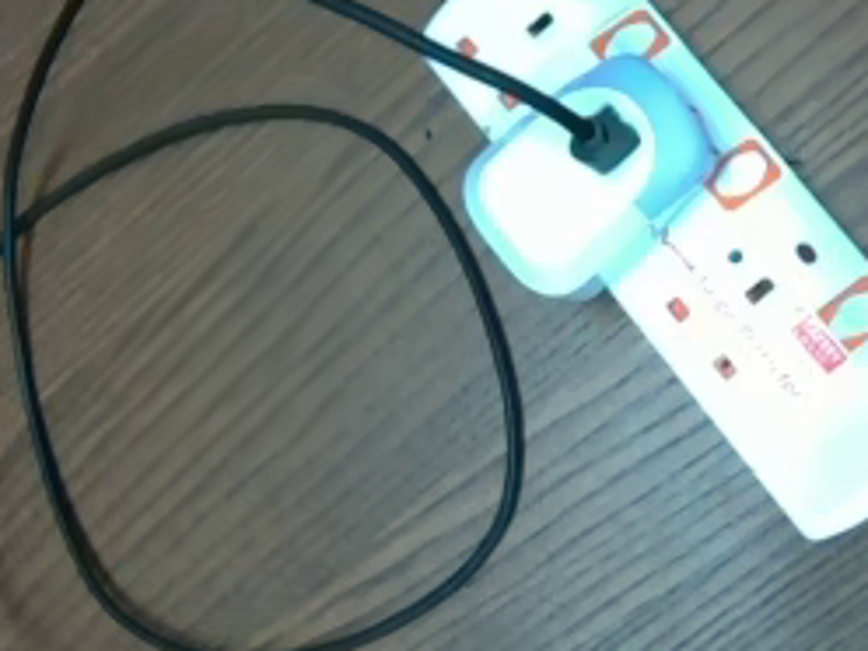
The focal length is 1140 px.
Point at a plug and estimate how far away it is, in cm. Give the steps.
Location: (575, 197)
Opposite edges: (497, 255), (688, 102)
Size in the image = √((688 − 497)² + (255 − 102)²) = 245 px
Physical size ≈ 6.9 cm
Depth = focal length × physical size / size in the image = 1140 × 6.9 / 245 = 32.1 cm
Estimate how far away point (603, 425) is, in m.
0.37
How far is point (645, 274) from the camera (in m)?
0.34
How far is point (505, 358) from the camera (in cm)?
38.1
